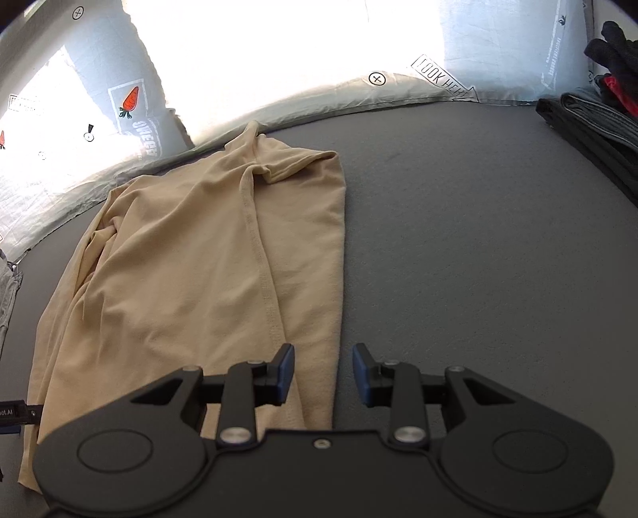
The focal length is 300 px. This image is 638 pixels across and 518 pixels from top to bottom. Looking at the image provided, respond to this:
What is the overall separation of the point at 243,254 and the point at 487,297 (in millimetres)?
193

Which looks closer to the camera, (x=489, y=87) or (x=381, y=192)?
(x=381, y=192)

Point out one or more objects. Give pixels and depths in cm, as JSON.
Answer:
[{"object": "pale printed sheet", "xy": [399, 86], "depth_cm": 43.3}]

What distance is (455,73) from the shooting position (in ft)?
1.335

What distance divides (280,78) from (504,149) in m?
0.367

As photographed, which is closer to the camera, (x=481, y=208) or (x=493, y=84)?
(x=481, y=208)

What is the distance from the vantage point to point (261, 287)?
0.702 ft

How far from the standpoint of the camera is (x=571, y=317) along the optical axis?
0.501ft

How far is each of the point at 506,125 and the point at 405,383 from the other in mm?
444

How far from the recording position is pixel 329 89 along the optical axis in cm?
44.8

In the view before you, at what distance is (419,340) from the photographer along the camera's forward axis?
175 millimetres

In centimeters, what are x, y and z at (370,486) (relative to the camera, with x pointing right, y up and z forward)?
(0.8, -3.7, 4.2)

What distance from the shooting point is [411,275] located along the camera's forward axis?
0.686 feet

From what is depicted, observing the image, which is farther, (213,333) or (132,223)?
(132,223)

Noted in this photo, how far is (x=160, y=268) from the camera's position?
10.73 inches

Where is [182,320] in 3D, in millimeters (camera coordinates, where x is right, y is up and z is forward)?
(-116, -35, 220)

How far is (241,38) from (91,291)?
421 millimetres

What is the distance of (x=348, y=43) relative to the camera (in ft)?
1.238
